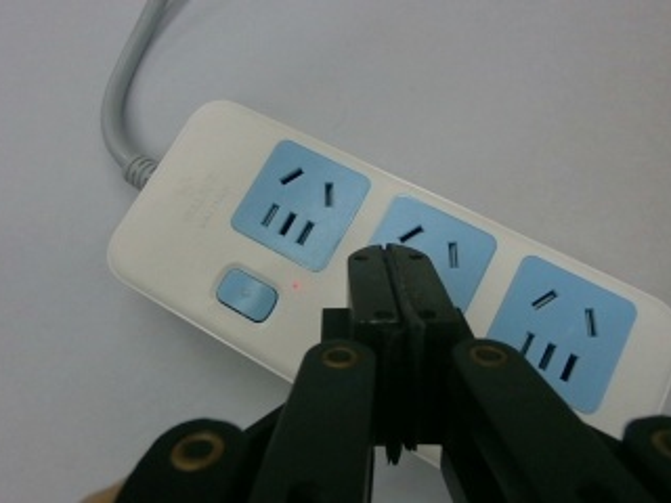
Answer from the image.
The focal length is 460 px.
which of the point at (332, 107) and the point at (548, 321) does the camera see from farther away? point at (332, 107)
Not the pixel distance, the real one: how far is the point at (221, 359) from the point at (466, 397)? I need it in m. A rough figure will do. 0.12
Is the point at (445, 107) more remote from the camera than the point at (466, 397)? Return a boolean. True
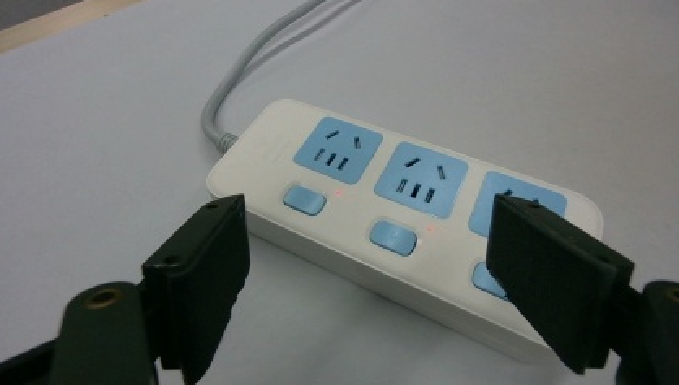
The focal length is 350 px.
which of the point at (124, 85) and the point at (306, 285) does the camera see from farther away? point at (124, 85)
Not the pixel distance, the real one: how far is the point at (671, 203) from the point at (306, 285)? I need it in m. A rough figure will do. 0.19
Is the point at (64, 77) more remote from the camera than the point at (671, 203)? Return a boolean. True
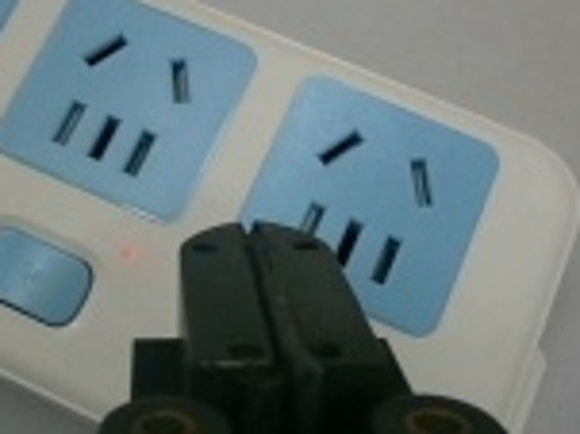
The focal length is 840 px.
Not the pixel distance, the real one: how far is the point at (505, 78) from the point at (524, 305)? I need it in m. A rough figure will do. 0.06
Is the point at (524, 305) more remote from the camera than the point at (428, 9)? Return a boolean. False
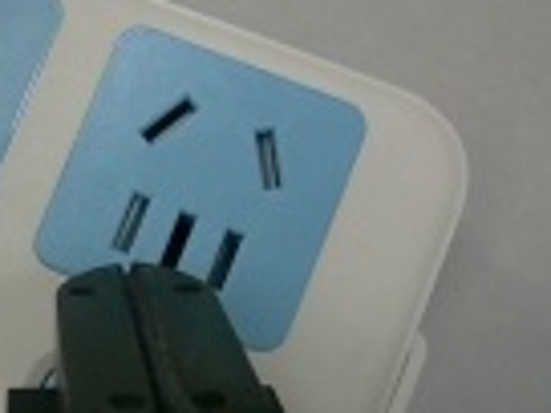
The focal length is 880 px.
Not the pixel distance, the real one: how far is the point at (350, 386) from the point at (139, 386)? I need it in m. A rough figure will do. 0.04
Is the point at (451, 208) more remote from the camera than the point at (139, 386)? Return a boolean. True
